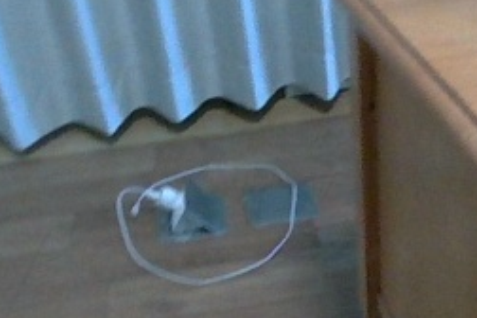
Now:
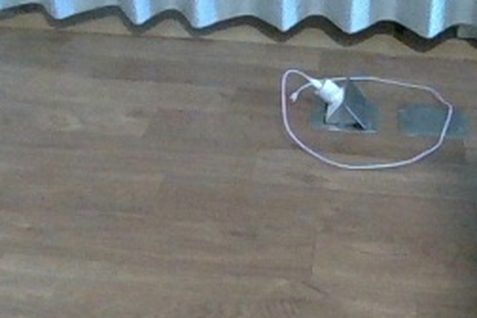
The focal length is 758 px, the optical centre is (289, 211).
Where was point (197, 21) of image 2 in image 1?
[19, 143]
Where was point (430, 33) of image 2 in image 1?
[258, 104]
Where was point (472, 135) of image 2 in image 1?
[320, 210]
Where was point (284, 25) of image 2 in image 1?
[110, 129]
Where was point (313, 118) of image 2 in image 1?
[159, 231]
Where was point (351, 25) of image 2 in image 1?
[178, 113]
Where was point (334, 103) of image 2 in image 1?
[176, 210]
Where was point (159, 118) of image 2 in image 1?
out of view
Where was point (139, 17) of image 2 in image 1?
out of view
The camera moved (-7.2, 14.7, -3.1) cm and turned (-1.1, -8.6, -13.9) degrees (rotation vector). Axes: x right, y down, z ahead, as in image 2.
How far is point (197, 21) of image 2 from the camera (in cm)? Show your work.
Match in image 1: (19, 143)
Lens distortion: small
Without the rotation = (19, 143) rotated by (1.1, 8.6, 13.9) degrees = (165, 84)
Disparity in y = 84 - 21 = 63 px
Pixels from centre = 84 - 211 = -127 px
Depth = (focal length * move down - pixels from centre * move ahead) / disparity = (758 * 14.7 - (-127) * (-3.1)) / 63 = (11142.6 - 393.7) / 63 = 10748.9 / 63 = 170.6 cm
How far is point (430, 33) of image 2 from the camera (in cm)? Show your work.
Match in image 1: (258, 104)
Lens distortion: small
Without the rotation = (258, 104) rotated by (1.1, 8.6, 13.9) degrees = (400, 98)
Disparity in y = 98 - 33 = 65 px
Pixels from centre = 98 - 211 = -113 px
Depth = (focal length * move down - pixels from centre * move ahead) / disparity = (758 * 14.7 - (-113) * (-3.1)) / 65 = (11142.6 - 350.3) / 65 = 10792.3 / 65 = 166.0 cm
